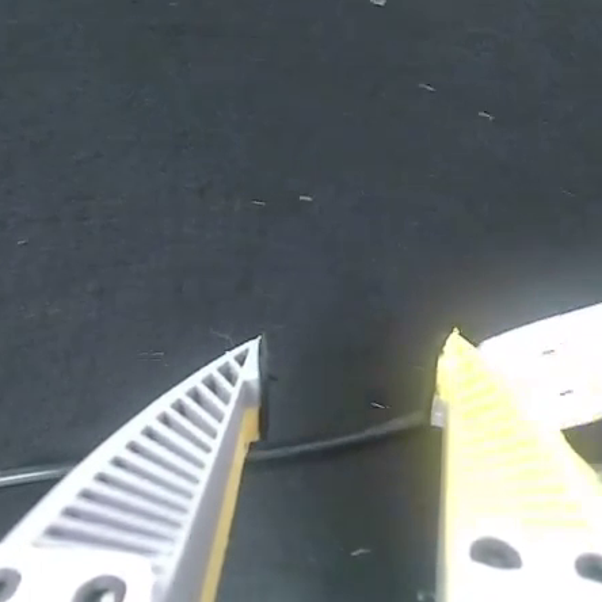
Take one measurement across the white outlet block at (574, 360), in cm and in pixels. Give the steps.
Physical span ~ 3.1 cm
Edges: (562, 315), (592, 421)
Span in the image = sqrt((592 - 562)**2 + (421 - 315)**2) = 110 px
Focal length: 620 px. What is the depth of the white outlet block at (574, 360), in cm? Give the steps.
Distance from the camera = focal length * physical span / span in the image = 620 * 3.1 / 110 = 17.5 cm
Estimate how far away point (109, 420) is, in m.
0.173
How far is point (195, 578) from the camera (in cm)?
8.0
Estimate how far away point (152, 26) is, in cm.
22.7
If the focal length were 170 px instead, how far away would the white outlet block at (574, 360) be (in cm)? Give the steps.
Distance from the camera = focal length * physical span / span in the image = 170 * 3.1 / 110 = 4.8 cm
